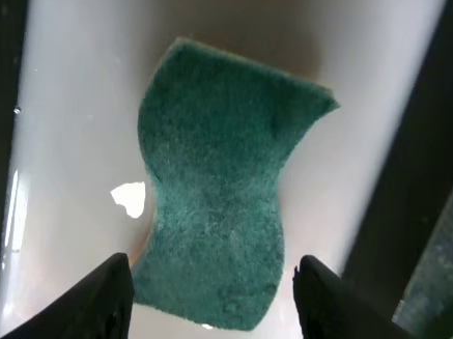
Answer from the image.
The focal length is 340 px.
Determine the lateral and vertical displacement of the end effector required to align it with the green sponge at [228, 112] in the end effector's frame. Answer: Move 0.6 centimeters right and 3.1 centimeters up.
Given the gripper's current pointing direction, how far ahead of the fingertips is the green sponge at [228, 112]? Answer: Estimated 4.7 centimeters.
